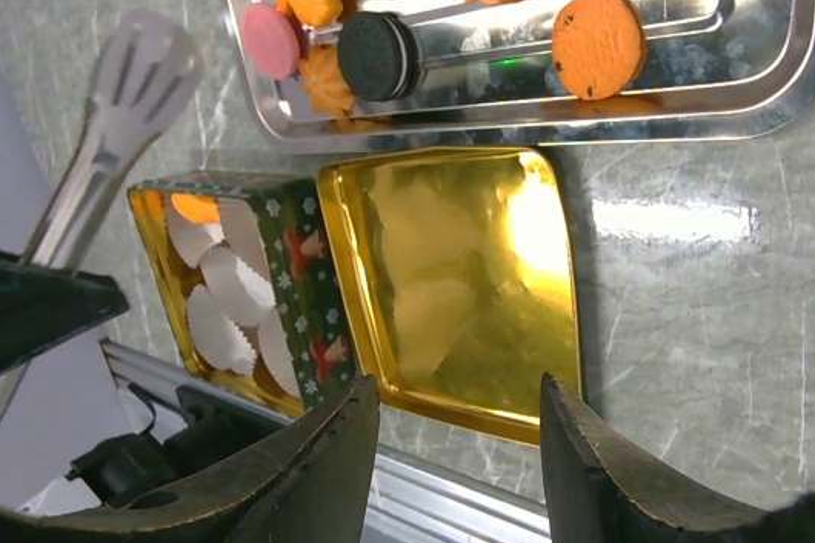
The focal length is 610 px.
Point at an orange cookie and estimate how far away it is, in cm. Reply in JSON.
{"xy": [597, 37], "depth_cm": 25.5}
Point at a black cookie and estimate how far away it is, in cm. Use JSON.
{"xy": [379, 57], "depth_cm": 31.9}
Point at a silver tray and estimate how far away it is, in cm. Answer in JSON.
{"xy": [748, 26], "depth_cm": 22.8}
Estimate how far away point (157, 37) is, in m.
0.305
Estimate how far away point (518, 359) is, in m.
0.365
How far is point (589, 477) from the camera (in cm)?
8.4
